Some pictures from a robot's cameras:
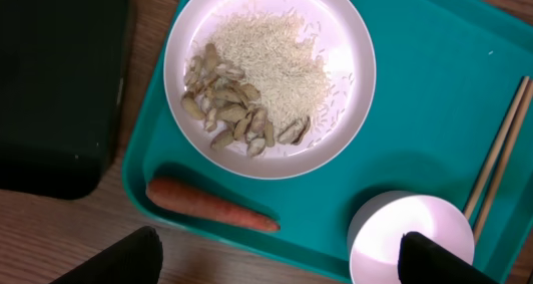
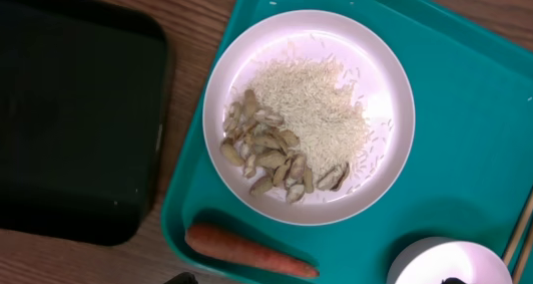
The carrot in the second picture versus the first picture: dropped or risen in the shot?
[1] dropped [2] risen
1
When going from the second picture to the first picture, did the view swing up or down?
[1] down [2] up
1
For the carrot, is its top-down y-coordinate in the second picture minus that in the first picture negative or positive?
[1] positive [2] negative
1
